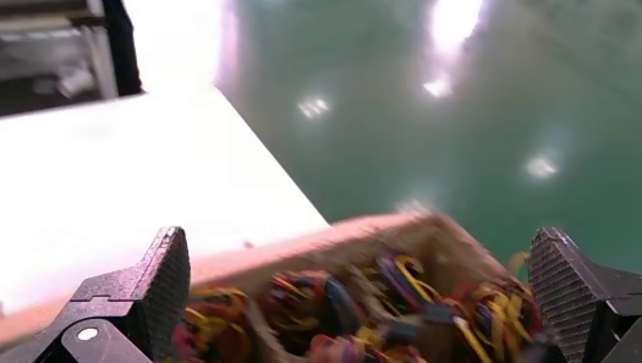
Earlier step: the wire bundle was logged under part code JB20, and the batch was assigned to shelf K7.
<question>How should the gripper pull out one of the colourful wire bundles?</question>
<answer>Slowly and gently, avoiding snags</answer>
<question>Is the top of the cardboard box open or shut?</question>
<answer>Open</answer>
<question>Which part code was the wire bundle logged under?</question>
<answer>JB20</answer>
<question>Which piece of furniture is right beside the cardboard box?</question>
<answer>A white table</answer>
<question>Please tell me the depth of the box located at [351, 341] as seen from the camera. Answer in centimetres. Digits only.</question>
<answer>33.7</answer>
